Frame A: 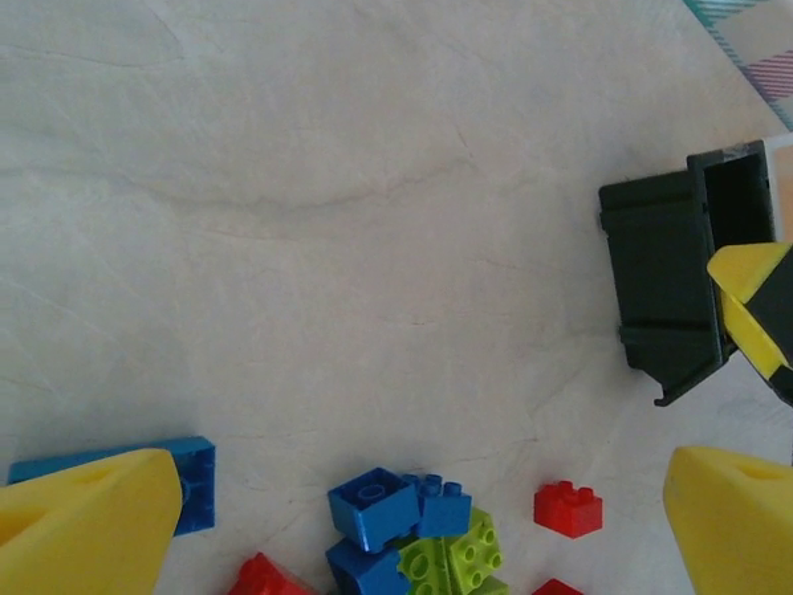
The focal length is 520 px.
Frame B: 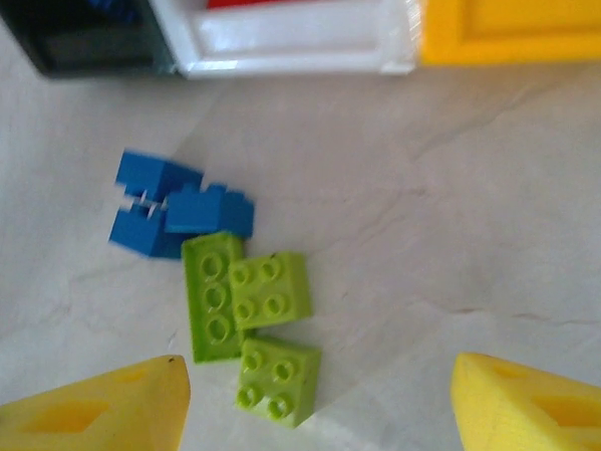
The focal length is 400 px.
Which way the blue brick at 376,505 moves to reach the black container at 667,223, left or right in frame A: right.
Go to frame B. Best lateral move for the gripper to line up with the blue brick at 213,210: left.
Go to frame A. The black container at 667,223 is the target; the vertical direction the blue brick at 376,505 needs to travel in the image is up.
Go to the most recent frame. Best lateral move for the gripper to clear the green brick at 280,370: right.
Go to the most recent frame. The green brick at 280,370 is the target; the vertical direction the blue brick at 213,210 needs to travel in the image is down.
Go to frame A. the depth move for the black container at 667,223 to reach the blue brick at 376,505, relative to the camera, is closer
